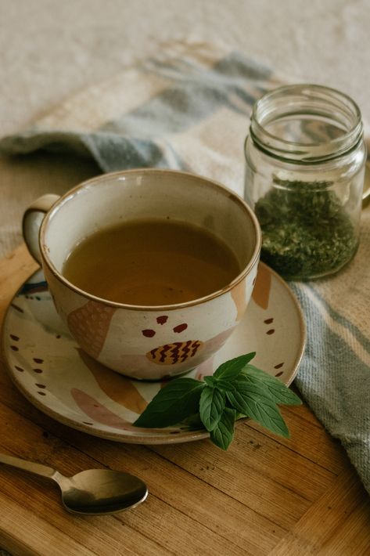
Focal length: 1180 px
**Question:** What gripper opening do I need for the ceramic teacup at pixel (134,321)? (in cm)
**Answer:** 10.9

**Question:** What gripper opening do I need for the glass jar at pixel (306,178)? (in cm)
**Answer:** 6.3

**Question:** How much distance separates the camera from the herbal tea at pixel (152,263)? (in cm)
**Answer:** 60.0

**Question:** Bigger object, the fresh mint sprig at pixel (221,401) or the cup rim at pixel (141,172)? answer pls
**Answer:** cup rim

